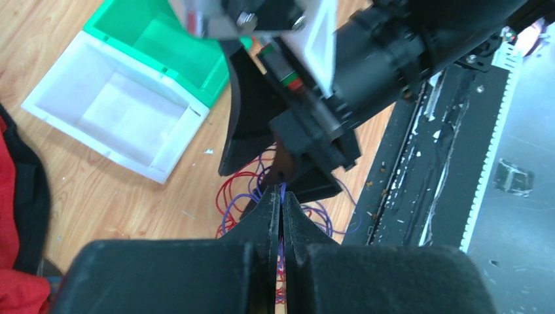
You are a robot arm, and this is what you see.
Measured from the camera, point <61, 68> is 0.350 meters away.
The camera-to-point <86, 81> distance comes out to 0.390 meters.
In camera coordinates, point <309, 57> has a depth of 0.128 meters.
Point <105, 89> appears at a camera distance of 0.421 meters.
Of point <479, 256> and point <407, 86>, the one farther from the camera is point <479, 256>.
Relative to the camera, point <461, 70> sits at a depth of 0.452 meters.
